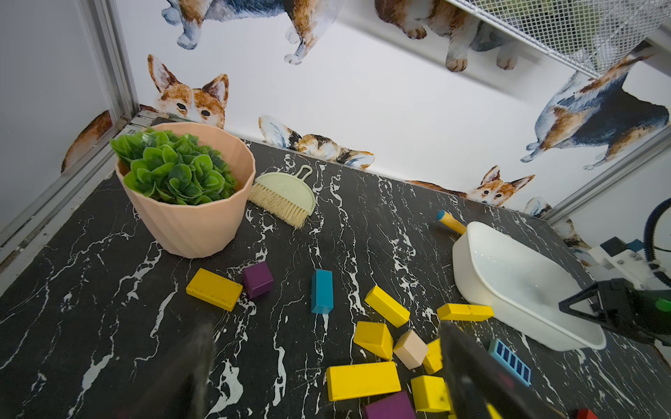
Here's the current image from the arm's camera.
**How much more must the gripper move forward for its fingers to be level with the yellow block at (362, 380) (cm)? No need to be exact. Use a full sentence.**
Along where the gripper points, the separation between its tips and the yellow block at (362, 380) is 10 cm.

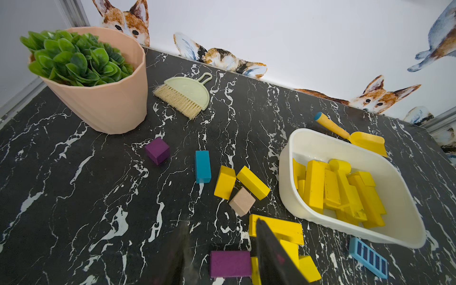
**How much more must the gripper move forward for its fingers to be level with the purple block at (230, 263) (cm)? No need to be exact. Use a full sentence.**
Along where the gripper points, the separation between its tips and the purple block at (230, 263) is 6 cm.

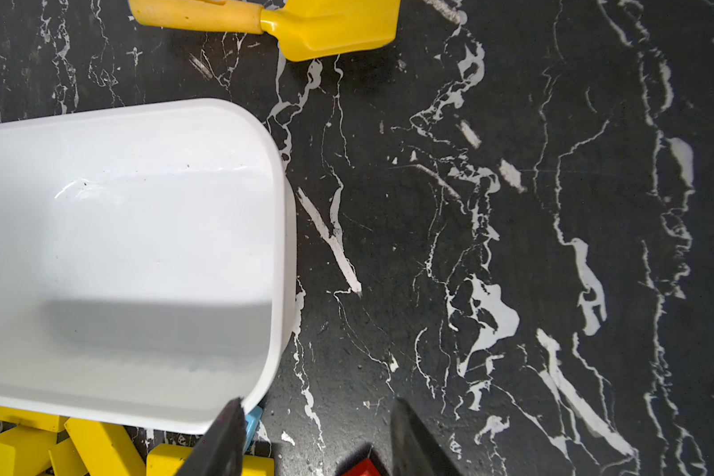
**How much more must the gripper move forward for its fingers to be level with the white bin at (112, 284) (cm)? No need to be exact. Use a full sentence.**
Along where the gripper points, the separation between its tips and the white bin at (112, 284) is 14 cm.

